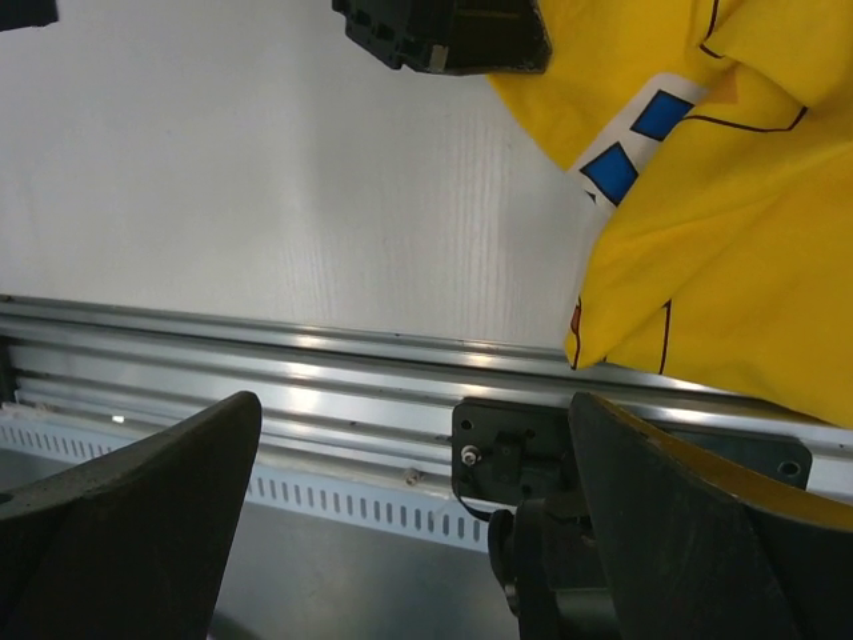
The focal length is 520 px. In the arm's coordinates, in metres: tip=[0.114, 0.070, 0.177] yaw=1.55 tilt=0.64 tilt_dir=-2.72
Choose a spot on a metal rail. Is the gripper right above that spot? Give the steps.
Metal rail: pixel (267, 347)
Spot straight below the gripper: (505, 276)
Offset right in the image ≈ -0.168 m
Offset up in the image ≈ -0.066 m
Image right, in the arm's axes = (cos(yaw), sin(yaw)) = (cos(1.55), sin(1.55)) = (0.021, 1.000)
Image up, in the arm's axes = (-sin(yaw), cos(yaw)) = (-1.000, 0.021)
Move = offset right × image right + offset up × image up = -0.168 × (0.021, 1.000) + (-0.066) × (-1.000, 0.021) = (0.062, -0.169) m
Target = tip + move = (0.114, 0.070) + (0.062, -0.169) = (0.176, -0.099) m
Distance to move = √(0.062² + (-0.169)²) = 0.180 m
Lined up (within 0.02 m)? 0.180 ≥ 0.02, so no
